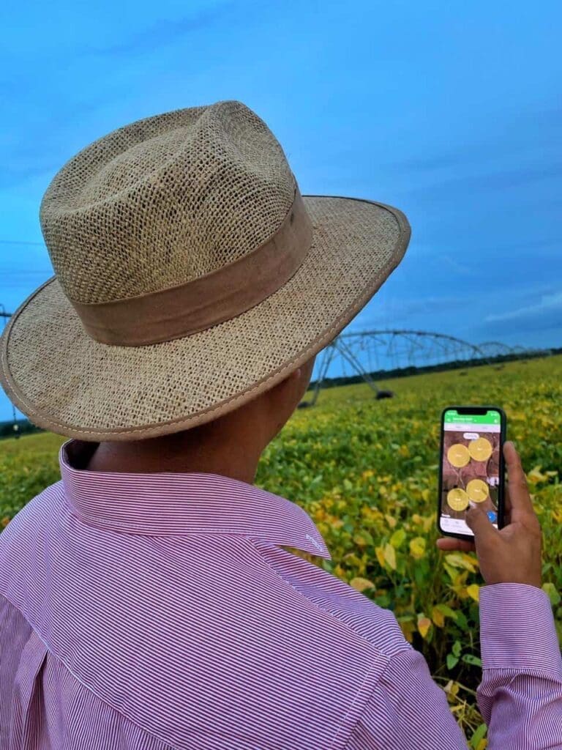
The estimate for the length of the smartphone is 134 mm.
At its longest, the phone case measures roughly 132 mm.
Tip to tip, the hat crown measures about 206 mm.
